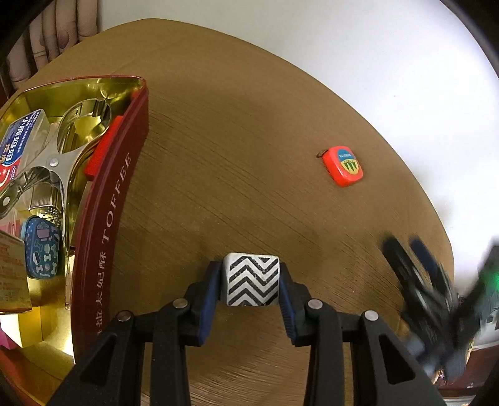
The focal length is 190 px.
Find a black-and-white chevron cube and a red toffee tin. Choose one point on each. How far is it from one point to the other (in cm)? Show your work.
Black-and-white chevron cube: pixel (253, 279), depth ≈ 9.8 cm
Red toffee tin: pixel (103, 219), depth ≈ 8.4 cm
Offset in the image plane ≈ 8.9 cm
Depth offset = 9.8 - 8.4 = 1.4 cm
Total distance = √(offset in the image plane² + depth offset²) = √(8.9² + 1.4²) = 9.0 cm
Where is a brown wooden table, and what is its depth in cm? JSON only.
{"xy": [249, 150], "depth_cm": 17.0}
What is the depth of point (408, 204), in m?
0.26
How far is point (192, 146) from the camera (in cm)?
15.3
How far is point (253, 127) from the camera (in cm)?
18.1
